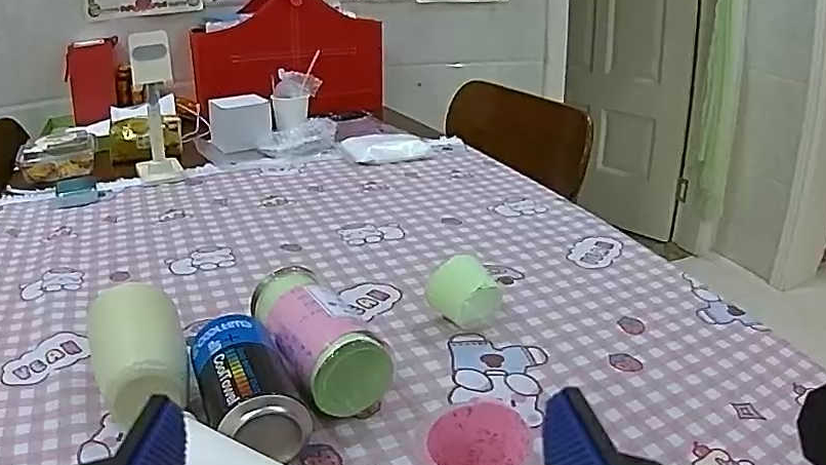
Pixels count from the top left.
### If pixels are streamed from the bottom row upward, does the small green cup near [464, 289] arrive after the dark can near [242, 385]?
Yes.

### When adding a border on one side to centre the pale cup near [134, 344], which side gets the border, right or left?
Left.

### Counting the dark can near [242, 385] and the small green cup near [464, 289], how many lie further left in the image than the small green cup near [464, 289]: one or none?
One.

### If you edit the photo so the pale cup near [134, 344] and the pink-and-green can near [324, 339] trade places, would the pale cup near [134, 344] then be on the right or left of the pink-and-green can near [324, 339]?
Right.

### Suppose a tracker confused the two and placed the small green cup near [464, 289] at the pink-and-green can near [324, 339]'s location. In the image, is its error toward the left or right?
Left.

